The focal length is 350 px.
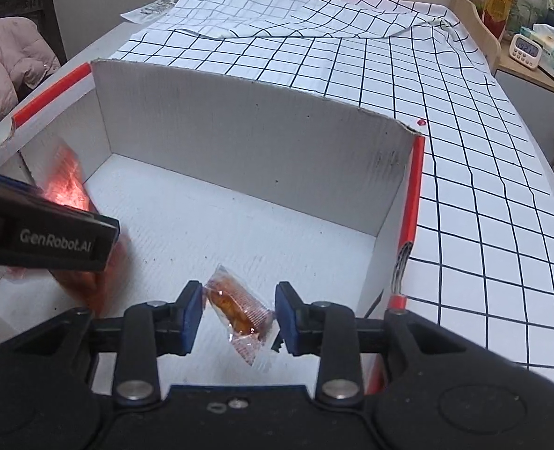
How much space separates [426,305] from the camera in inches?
9.87

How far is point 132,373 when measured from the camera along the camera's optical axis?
0.198ft

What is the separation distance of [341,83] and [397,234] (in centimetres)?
35.1

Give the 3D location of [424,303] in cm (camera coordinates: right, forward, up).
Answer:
(11.6, 25.2, -6.2)

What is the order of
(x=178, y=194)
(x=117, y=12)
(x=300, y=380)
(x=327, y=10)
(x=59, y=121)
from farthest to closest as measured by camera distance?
(x=117, y=12)
(x=327, y=10)
(x=178, y=194)
(x=59, y=121)
(x=300, y=380)

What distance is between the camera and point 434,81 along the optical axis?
19.57 inches

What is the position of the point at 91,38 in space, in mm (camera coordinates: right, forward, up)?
(-623, 946, 639)

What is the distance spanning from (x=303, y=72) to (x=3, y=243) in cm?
47.1

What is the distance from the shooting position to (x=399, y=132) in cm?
21.2

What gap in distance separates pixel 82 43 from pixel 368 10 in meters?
0.956

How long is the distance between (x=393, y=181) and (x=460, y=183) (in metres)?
0.157

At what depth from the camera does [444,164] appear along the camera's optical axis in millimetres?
360

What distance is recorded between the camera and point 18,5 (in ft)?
6.666

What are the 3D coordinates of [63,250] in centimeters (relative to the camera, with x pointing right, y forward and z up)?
(-6.7, 9.6, -0.9)

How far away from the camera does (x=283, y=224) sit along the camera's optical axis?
0.288 meters

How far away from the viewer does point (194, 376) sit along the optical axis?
0.672 ft

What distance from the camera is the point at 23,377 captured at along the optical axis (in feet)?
0.162

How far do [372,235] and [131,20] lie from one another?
2.188 ft

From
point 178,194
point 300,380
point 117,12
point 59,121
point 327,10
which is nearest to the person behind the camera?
point 300,380

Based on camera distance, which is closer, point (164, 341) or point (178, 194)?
point (164, 341)

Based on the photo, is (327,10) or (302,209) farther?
(327,10)

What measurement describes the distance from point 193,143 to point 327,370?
0.819 ft

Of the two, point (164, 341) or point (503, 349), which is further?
point (503, 349)
